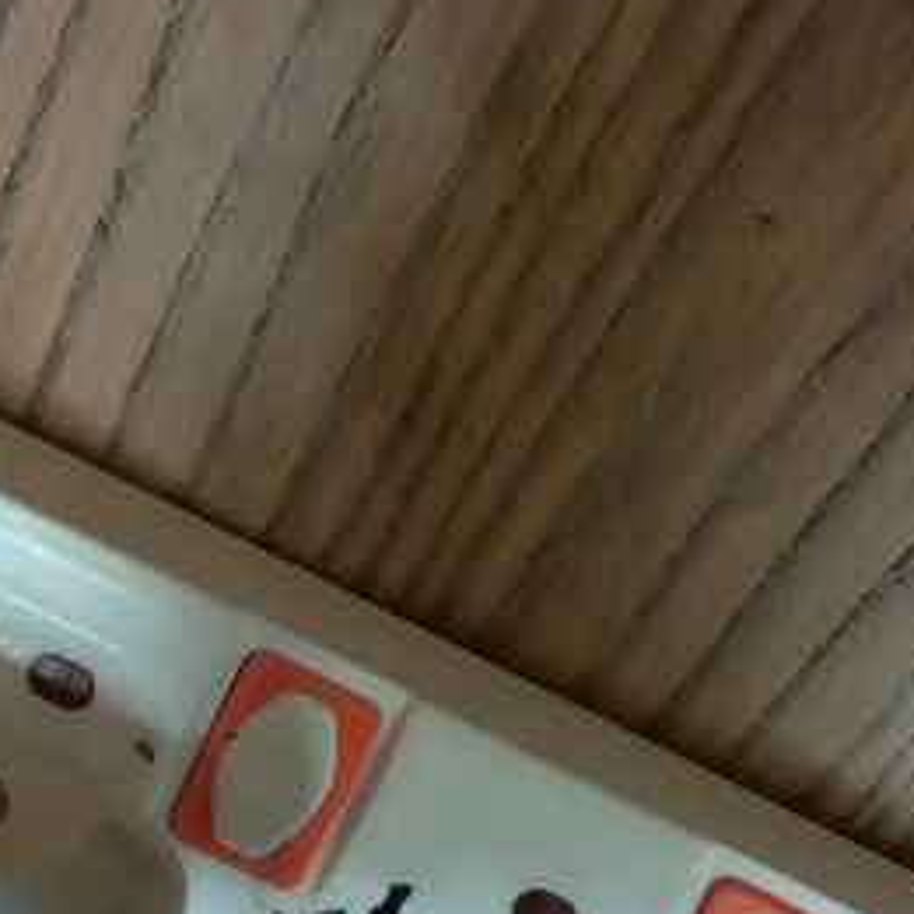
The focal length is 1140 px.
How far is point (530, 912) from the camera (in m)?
0.117
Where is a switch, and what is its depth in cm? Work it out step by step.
Location: (295, 730)
Opposite edges: (230, 861), (323, 677)
Size in the image = sqrt((323 - 230)**2 + (861 - 677)**2) = 206 px
Actual size ~ 2.1 cm
Distance = focal length * actual size / size in the image = 1140 * 2.1 / 206 = 11.6 cm
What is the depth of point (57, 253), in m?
0.121
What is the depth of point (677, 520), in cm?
12.5
